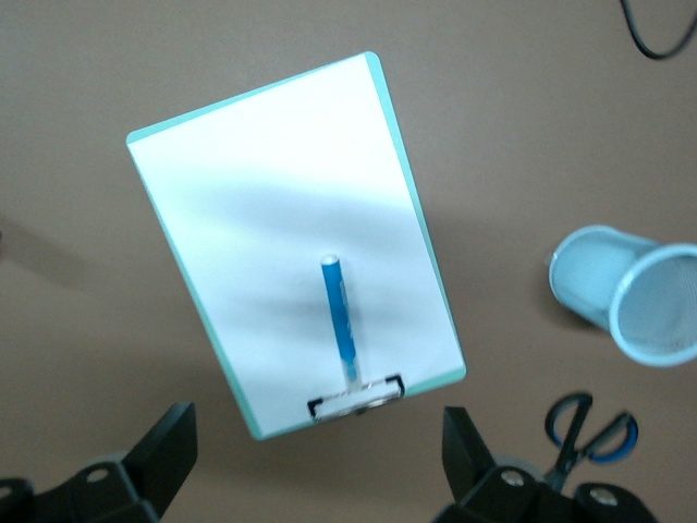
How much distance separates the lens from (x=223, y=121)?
0.352 m

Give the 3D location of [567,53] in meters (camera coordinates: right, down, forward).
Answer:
(0.182, -0.176, 0.350)

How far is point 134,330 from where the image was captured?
39.3 centimetres

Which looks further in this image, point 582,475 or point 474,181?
point 582,475

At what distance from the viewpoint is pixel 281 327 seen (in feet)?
1.296

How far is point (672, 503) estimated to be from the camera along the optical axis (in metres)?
0.458

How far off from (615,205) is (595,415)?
8.50 inches

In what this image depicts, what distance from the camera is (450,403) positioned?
0.422 m

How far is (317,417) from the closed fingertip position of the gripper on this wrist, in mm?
265

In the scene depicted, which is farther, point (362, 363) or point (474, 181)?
point (362, 363)

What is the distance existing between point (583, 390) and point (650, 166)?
224 mm

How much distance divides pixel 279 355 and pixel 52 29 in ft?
1.078

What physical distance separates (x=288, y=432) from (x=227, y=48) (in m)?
0.356

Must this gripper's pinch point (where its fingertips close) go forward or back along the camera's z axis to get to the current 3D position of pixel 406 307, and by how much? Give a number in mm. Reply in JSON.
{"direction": "forward", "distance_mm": 231}

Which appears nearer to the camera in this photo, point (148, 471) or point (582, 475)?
point (148, 471)

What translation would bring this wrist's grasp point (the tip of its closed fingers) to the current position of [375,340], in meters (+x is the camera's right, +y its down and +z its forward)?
(0.034, 0.013, 0.237)

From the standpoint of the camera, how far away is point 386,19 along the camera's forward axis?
0.340 meters

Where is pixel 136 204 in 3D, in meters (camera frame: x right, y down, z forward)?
(-0.187, -0.052, 0.366)

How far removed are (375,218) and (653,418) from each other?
0.361 m

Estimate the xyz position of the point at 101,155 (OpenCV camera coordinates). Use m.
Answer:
(-0.212, -0.092, 0.356)

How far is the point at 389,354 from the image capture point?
405 millimetres

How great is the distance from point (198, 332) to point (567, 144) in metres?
0.375

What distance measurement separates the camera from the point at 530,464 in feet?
1.448

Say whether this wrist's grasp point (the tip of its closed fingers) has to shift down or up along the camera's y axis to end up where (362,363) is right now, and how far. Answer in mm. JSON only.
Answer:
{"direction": "down", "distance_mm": 36}

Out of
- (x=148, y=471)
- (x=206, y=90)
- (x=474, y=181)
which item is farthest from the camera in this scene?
(x=474, y=181)

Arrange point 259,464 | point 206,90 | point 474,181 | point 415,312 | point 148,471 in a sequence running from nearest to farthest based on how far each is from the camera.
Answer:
point 148,471 → point 206,90 → point 474,181 → point 415,312 → point 259,464

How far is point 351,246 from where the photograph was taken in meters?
0.380
